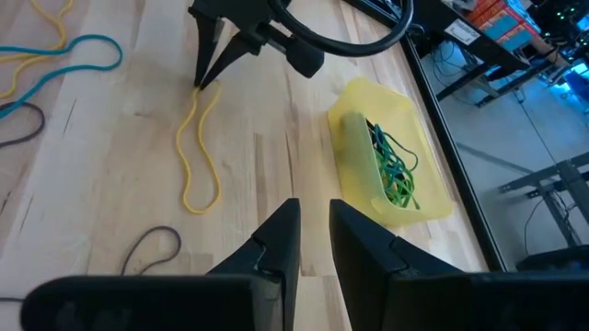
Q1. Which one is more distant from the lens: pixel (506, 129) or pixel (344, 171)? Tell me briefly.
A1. Of pixel (506, 129) and pixel (344, 171), the one farther from the camera is pixel (506, 129).

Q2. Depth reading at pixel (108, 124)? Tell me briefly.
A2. Pixel (108, 124) appears at a camera distance of 25 cm.

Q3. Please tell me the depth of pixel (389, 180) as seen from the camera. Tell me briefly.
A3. From the viewpoint of this photo, pixel (389, 180) is 40 cm away.

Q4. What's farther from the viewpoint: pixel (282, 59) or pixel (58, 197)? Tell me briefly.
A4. In this photo, of pixel (282, 59) and pixel (58, 197), the more distant one is pixel (282, 59).

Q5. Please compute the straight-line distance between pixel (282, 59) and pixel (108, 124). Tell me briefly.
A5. The segment joining pixel (282, 59) and pixel (108, 124) has a length of 26 cm.

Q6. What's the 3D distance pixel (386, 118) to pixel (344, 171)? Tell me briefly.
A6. Measured point to point, pixel (386, 118) and pixel (344, 171) are 14 cm apart.

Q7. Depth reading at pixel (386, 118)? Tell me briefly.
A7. Measured from the camera, pixel (386, 118) is 46 cm away.

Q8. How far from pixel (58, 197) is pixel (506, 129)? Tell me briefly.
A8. The straight-line distance between pixel (506, 129) and pixel (58, 197) is 419 cm.

